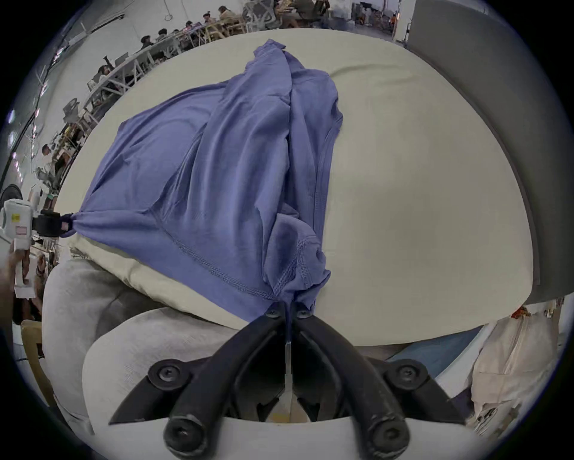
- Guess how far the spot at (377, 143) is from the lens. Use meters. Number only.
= 0.190
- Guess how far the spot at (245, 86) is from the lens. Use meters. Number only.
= 0.210
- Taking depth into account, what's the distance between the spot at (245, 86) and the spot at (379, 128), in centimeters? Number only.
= 22.3
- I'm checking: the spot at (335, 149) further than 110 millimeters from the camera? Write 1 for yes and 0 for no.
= 1
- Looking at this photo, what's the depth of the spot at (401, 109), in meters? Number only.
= 0.205
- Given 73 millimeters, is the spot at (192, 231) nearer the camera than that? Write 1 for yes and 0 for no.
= 0
